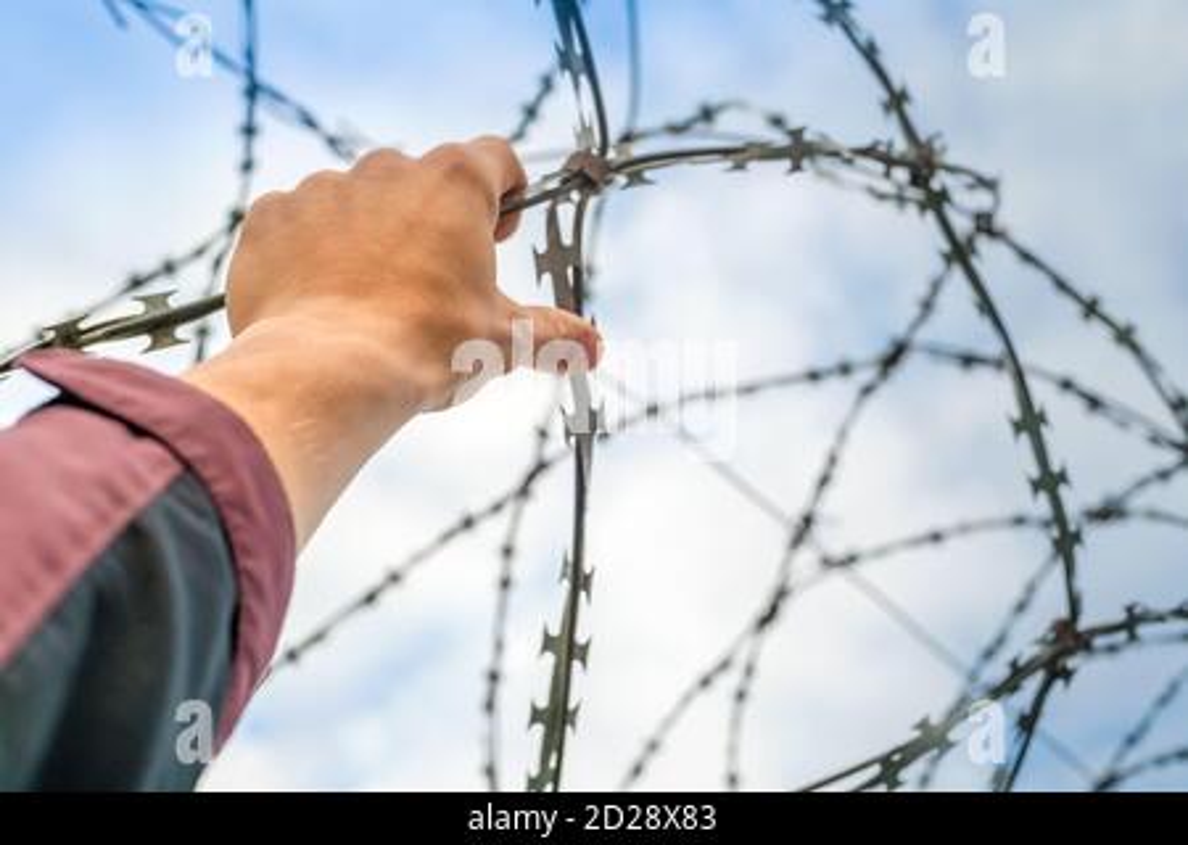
The z-distance from the camera to the jacket cuff is 726 mm.
The z-distance from the camera to the spot at (207,508) is 721 mm.
The z-distance from the camera to the spot at (415,318) is 972 mm.
The z-distance from the camera to the spot at (128,690) is 678 mm.
